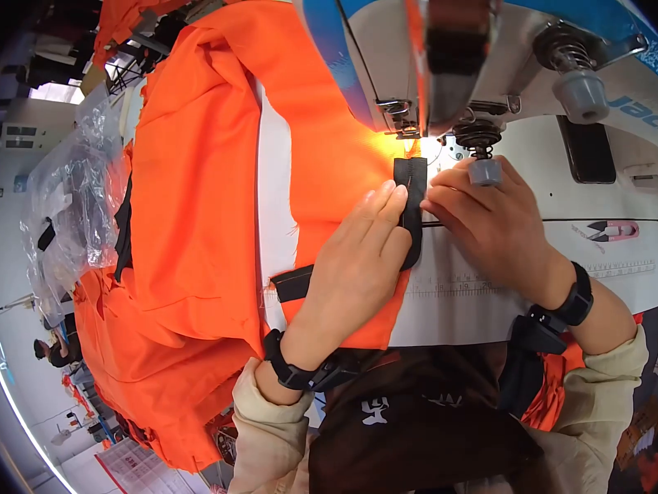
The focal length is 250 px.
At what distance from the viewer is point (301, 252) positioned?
275mm

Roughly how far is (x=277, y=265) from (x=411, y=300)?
0.495 feet

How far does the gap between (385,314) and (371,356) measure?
6.86 inches

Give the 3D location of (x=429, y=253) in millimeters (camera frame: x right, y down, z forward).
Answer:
(97, 6, 231)

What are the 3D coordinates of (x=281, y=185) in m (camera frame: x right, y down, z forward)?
(-0.053, -0.068, 0.274)

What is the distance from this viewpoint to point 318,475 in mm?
168

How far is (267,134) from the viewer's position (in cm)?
27.7

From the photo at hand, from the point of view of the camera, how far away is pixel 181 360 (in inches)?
18.89

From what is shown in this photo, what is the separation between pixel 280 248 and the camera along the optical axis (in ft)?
0.930

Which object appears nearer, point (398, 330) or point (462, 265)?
point (462, 265)

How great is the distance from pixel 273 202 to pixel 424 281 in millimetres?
183

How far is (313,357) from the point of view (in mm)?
224

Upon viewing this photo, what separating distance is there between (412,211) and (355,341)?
146mm

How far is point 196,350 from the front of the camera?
514mm

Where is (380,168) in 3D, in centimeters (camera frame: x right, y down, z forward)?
(4.9, -7.5, 23.2)

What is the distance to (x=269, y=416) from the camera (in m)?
0.238

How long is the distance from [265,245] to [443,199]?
201 mm

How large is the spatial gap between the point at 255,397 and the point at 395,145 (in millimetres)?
305

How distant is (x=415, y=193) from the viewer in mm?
222
